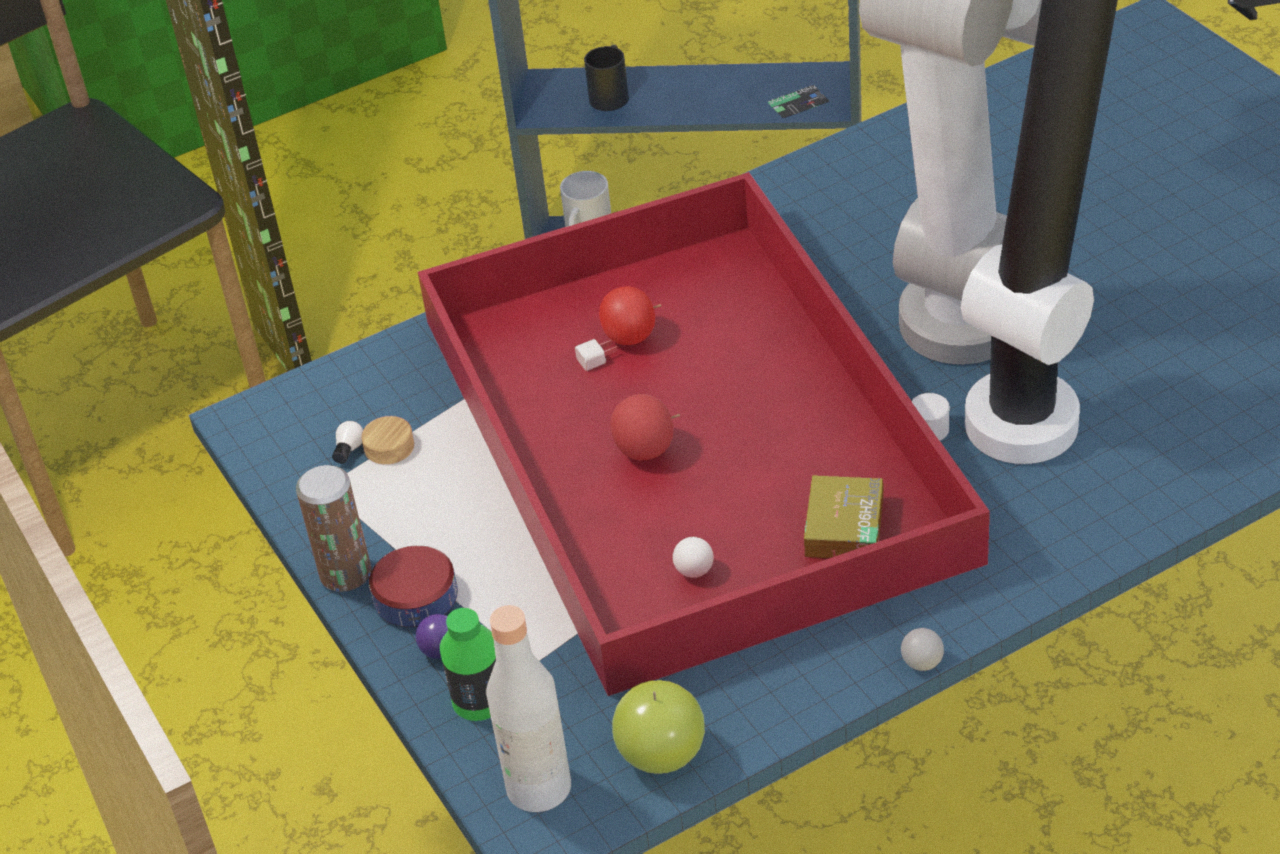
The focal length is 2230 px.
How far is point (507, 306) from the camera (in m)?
2.541
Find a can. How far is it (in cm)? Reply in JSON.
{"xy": [334, 528], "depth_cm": 217.8}
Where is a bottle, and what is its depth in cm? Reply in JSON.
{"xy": [468, 663], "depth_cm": 205.5}
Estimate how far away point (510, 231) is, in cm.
394.4
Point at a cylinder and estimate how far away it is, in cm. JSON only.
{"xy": [388, 440], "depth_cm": 236.6}
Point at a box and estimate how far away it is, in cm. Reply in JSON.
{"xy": [842, 515], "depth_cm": 222.2}
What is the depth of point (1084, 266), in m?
2.511
